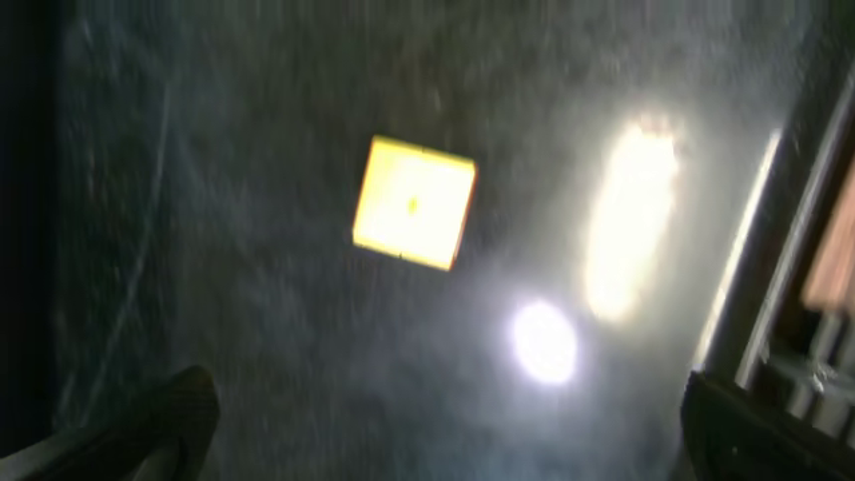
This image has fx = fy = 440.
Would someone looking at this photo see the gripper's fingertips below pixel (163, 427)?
no
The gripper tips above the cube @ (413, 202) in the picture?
no
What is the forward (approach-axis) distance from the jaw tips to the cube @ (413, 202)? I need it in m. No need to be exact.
0.13 meters
